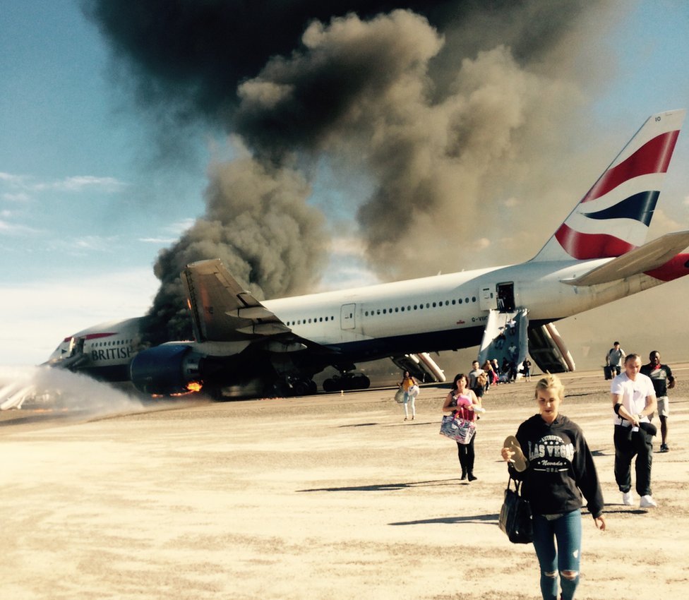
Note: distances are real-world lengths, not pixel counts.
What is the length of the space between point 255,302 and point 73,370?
50.7ft

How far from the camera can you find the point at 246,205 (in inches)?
2168

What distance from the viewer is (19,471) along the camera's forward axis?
47.7ft

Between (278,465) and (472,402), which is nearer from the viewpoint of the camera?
(472,402)

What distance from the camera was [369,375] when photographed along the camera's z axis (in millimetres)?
43188

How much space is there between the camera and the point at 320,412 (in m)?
23.5

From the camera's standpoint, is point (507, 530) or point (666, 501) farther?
point (666, 501)

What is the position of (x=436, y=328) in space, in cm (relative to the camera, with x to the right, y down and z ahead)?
(372, 115, 3059)

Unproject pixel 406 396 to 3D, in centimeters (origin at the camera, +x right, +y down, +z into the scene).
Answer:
(159, 248, 1953)

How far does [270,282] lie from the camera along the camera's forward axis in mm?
51031

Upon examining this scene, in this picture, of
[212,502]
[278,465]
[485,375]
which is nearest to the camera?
[212,502]

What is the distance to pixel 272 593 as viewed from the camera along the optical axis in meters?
6.43

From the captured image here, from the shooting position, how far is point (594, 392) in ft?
73.2

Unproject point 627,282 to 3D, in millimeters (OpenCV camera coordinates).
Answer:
(10339, -658, 27734)

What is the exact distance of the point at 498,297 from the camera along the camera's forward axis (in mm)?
29281

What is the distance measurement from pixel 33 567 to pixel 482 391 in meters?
13.7

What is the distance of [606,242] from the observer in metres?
29.5

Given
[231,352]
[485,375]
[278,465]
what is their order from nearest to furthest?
[278,465] < [485,375] < [231,352]

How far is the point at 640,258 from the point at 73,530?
22037mm

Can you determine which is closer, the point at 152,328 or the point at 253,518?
the point at 253,518

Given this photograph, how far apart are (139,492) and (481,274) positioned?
20740 mm

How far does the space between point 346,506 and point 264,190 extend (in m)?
47.9

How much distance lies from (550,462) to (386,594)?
1.93 m
